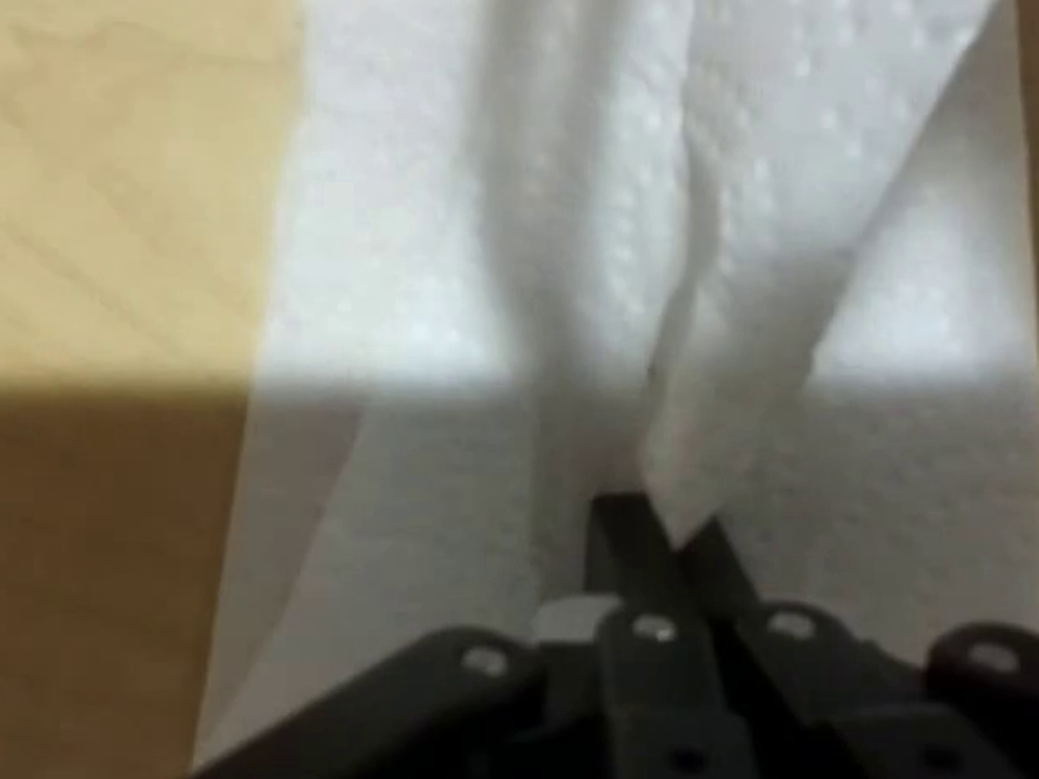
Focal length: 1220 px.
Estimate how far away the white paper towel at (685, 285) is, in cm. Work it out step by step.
Real size ≈ 10.8 cm
Endpoints: (270, 316), (1029, 260)
Apparent size = √((1029 - 270)² + (316 - 260)²) = 761 px
Distance = focal length · real size / apparent size = 1220 · 10.8 / 761 = 17.3 cm
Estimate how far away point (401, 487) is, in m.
0.177
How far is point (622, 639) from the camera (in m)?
0.127
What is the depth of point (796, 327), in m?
0.157
